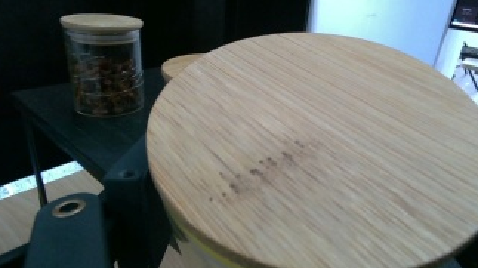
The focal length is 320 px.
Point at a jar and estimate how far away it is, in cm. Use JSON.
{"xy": [102, 36], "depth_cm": 27.6}
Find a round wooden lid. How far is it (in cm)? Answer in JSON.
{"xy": [339, 114], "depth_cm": 7.8}
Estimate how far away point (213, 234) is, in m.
0.055
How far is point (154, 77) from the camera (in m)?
0.418
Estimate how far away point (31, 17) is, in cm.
104.2
